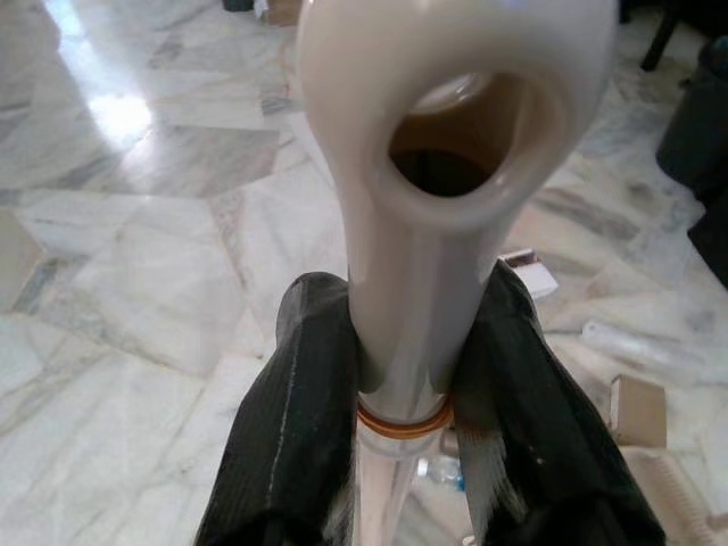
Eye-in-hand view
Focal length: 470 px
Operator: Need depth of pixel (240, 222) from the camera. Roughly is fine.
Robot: Roughly 1161 millimetres.
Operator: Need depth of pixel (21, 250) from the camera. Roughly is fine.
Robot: Roughly 1123 millimetres.
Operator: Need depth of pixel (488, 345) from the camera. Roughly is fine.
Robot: Roughly 73 millimetres.
